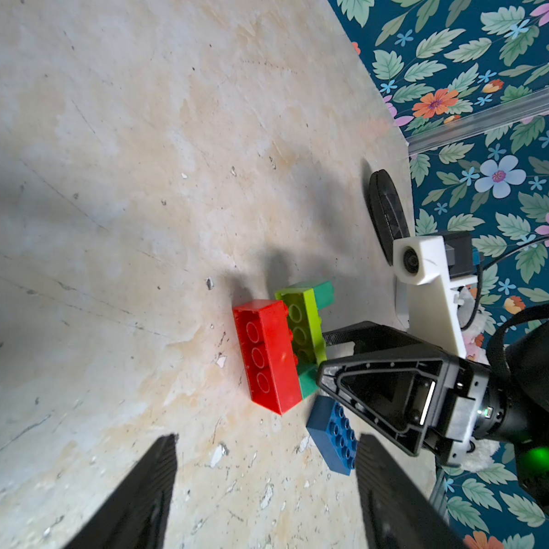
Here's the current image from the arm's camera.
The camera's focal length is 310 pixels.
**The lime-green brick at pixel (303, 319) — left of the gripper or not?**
No.

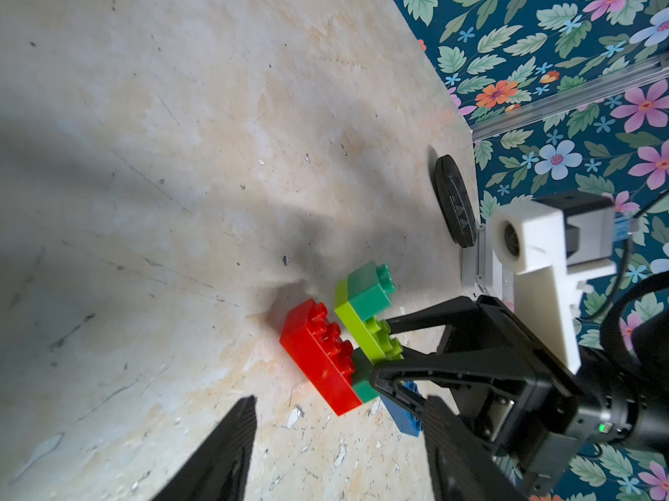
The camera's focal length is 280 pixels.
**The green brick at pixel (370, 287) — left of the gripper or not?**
No.

